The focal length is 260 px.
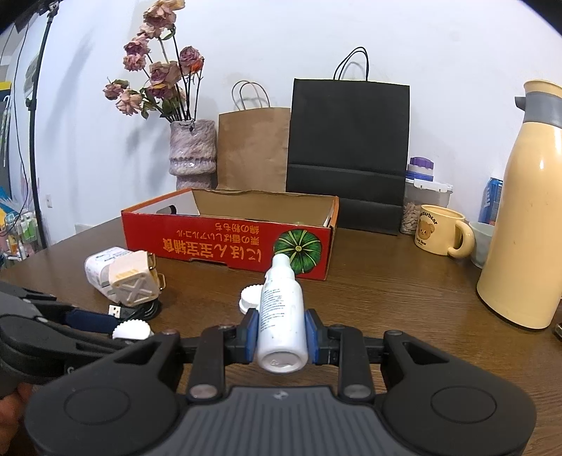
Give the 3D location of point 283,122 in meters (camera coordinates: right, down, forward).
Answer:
(0.002, -0.315, 0.575)

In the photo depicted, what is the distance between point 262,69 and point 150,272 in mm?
632

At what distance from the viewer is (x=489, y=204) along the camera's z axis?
487 millimetres

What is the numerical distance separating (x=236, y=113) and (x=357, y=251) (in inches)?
18.55

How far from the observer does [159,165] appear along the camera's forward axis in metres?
0.789

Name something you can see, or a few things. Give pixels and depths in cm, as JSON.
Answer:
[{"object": "red box", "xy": [228, 242], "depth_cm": 33.5}, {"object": "spray bottle", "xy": [281, 316], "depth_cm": 12.8}]

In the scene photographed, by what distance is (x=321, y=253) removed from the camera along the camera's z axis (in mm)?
313

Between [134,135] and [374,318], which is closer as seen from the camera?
[374,318]

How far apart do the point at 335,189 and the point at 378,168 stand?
0.103 metres

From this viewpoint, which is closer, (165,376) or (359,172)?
(165,376)

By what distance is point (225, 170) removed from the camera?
66.3cm

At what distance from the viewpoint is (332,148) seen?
51.0 centimetres

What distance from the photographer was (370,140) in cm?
47.6

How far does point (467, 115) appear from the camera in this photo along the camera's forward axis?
462mm

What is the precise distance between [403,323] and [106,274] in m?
0.321

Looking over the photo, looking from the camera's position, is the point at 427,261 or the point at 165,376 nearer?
the point at 165,376

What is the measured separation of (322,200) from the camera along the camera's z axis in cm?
51.2

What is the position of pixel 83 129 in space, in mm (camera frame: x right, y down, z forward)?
(-929, -581, 849)
